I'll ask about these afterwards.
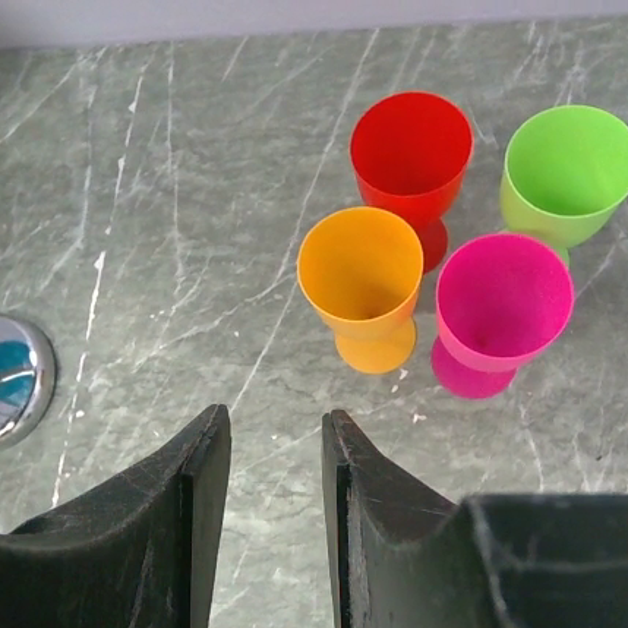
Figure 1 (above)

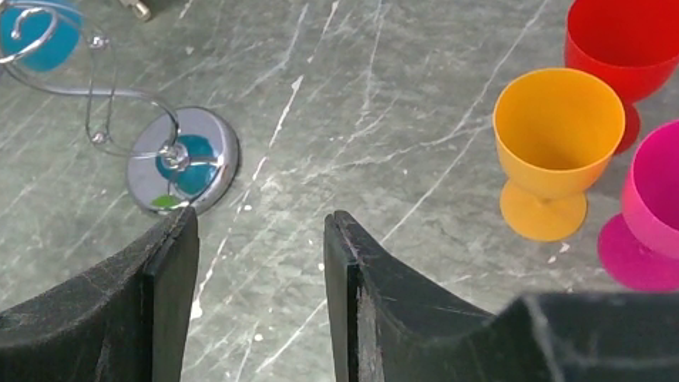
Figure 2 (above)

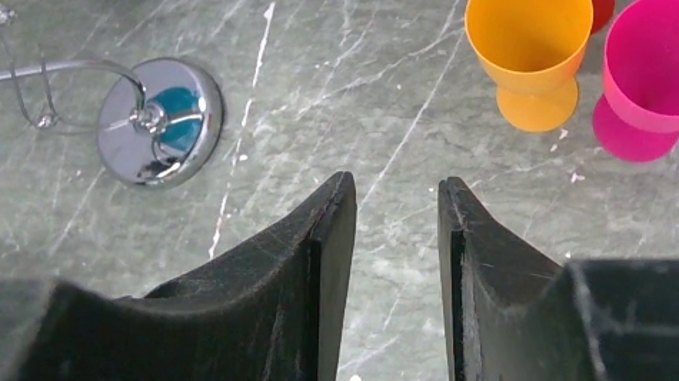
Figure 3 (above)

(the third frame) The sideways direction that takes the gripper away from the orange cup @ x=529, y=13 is left.
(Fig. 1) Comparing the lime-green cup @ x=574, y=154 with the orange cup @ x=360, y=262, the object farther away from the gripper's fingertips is the lime-green cup.
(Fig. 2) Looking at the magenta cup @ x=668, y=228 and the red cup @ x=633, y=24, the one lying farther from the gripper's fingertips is the red cup.
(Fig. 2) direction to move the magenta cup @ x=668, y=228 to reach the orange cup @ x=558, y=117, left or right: left
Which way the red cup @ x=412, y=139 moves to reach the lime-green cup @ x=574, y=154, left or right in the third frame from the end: right.
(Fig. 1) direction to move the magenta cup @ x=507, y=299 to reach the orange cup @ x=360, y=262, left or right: left
